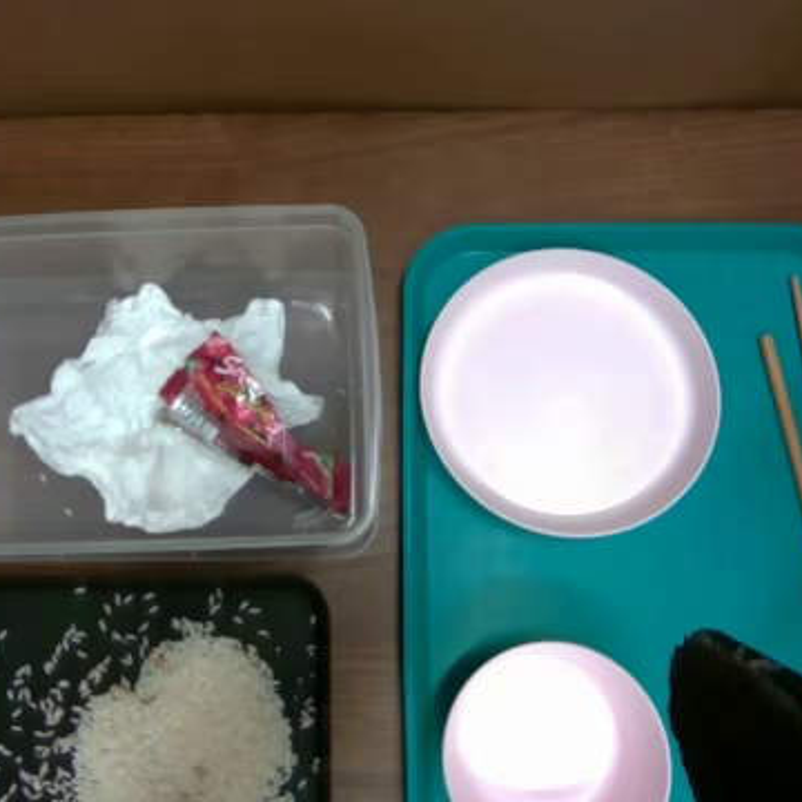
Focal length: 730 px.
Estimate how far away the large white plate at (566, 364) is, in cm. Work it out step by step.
Actual span ≈ 18.7 cm
Opposite edges: (422, 393), (718, 393)
Span in pixels = 718 - 422 = 296 px
Distance = focal length * actual span / span in pixels = 730 * 18.7 / 296 = 46.1 cm
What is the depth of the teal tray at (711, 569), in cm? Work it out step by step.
Actual span ≈ 30.5 cm
Opposite edges: (613, 223), (666, 699)
Span in pixels = sqrt((666 - 613)^2 + (699 - 223)^2) = 479 px
Distance = focal length * actual span / span in pixels = 730 * 30.5 / 479 = 46.5 cm
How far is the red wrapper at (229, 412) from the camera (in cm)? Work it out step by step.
Actual span ≈ 10.6 cm
Opposite edges: (184, 366), (306, 493)
Span in pixels = sqrt((306 - 184)^2 + (493 - 366)^2) = 176 px
Distance = focal length * actual span / span in pixels = 730 * 10.6 / 176 = 44.0 cm
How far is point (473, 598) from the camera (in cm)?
44.8
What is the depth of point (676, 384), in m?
0.47
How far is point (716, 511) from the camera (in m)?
0.46
